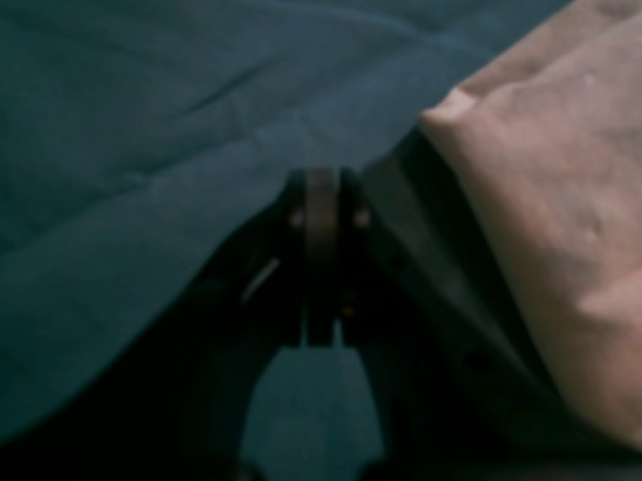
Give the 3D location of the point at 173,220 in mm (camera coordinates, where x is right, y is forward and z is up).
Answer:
(-47, 133, 7)

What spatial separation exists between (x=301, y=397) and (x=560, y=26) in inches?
6.14

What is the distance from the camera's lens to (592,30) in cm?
13.9

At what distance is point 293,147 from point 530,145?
0.078 meters

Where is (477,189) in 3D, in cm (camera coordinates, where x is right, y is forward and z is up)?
(5.1, 13.4, 1.7)

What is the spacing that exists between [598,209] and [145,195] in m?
0.148

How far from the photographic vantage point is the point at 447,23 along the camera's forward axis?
136mm

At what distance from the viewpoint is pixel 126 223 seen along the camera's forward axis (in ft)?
0.430

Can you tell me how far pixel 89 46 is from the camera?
0.123 m

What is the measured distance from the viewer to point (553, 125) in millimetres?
135

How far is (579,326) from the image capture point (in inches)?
5.38

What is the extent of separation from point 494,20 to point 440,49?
0.072 ft

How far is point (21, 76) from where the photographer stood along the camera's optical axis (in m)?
0.122

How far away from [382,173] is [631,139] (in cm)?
8.5

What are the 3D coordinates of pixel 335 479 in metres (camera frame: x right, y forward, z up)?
(0.005, 0.149, -0.086)

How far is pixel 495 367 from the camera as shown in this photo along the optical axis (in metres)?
0.061

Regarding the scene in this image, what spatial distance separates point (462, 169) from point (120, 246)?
11.3 centimetres

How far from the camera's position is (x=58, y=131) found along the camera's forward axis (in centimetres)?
12.5
